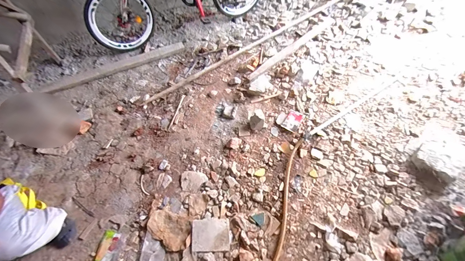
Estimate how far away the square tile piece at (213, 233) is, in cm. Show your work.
Edge pixels: (191, 235), (230, 235)
Actual size ≈ 20.0 cm
Size in pixels = 230 − 191 = 39 px
Focal length ≈ 240 px
Depth = focal length × actual size ÷ size in pixels = 240 × 20.0 ÷ 39 = 123.1 cm
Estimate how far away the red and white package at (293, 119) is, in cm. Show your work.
Edge pixels: (297, 112), (287, 130)
Actual size ≈ 13.5 cm
Size in pixels = √((297 − 287)² + (130 − 112)²) = 21 px
Depth = focal length × actual size ÷ size in pixels = 240 × 13.5 ÷ 21 = 154.3 cm
